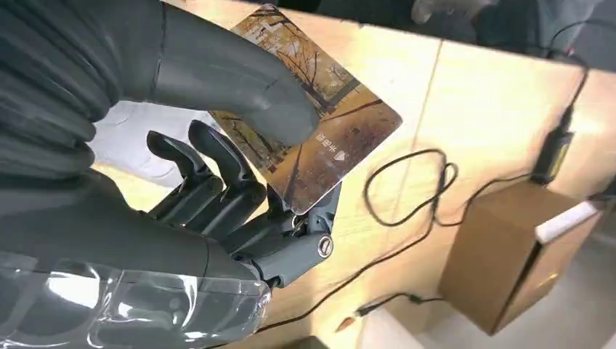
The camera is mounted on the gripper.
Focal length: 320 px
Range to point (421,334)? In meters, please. About 0.628 meters.
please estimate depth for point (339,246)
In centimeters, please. About 36.8 centimeters.
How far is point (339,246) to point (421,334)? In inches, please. About 15.8 inches.
